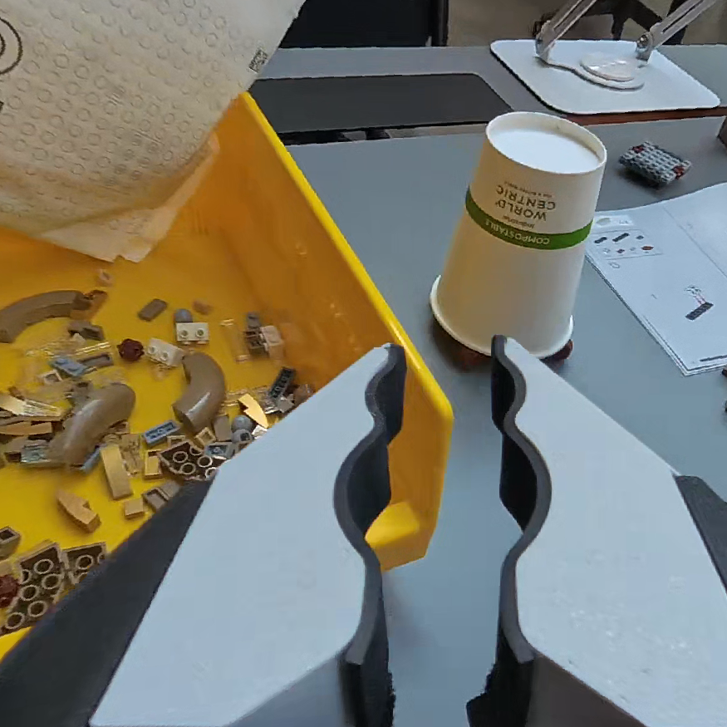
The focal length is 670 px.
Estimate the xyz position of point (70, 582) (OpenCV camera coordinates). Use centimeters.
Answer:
(-11.4, 8.8, 28.1)

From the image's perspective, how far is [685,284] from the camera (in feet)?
1.550

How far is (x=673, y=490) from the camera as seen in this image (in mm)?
86

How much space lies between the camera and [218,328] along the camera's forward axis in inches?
15.73

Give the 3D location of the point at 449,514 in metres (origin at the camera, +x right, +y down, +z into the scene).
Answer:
(0.044, 0.075, 0.323)

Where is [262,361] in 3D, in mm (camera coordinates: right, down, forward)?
(-52, 0, 384)

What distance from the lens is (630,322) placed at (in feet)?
1.433

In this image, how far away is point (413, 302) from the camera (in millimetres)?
436

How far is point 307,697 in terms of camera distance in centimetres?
6.7

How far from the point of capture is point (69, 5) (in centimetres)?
31.9

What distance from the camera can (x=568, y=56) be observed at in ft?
2.422

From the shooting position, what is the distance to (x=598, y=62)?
0.725 meters
